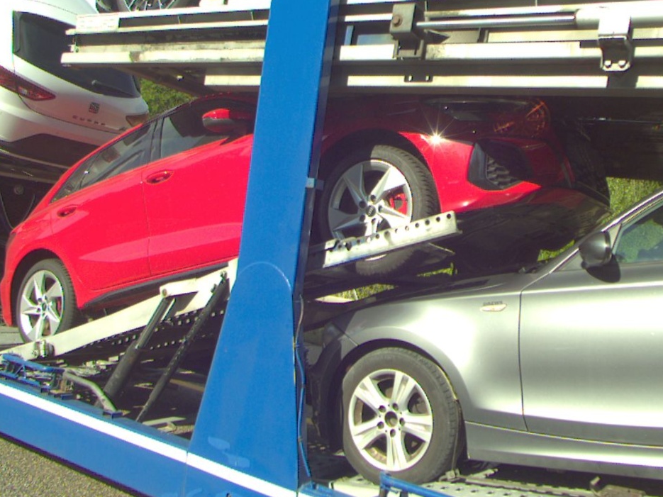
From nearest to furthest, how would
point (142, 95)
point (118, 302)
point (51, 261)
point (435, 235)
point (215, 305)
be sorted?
point (435, 235)
point (215, 305)
point (118, 302)
point (51, 261)
point (142, 95)

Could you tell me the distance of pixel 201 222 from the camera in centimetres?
404

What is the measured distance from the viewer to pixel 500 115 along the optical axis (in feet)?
10.5

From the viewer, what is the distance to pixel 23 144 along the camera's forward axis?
547cm

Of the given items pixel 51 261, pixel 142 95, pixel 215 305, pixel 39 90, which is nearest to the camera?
pixel 215 305

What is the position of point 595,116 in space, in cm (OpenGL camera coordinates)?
(131, 63, -339)

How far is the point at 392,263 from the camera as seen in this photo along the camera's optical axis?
3000 mm

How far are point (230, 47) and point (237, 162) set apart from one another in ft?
2.00

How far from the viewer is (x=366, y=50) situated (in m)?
2.98

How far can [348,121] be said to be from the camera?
9.70ft

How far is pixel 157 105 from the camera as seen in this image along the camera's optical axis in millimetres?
6333

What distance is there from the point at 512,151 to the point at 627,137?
1.80 meters

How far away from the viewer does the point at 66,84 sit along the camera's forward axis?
5.49 m

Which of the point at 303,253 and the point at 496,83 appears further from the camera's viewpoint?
the point at 303,253

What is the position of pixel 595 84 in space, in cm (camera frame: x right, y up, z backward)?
(99, 59, -258)

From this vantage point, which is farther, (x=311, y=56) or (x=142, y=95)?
(x=142, y=95)

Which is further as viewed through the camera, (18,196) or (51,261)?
(18,196)

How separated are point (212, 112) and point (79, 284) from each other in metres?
1.40

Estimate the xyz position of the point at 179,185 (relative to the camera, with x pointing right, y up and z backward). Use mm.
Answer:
(-877, 356, -4141)

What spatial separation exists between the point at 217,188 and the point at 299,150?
1000mm

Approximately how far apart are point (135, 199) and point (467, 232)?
2.37m

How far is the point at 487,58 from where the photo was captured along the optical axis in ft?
8.98

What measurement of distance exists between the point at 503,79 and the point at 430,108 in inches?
21.3
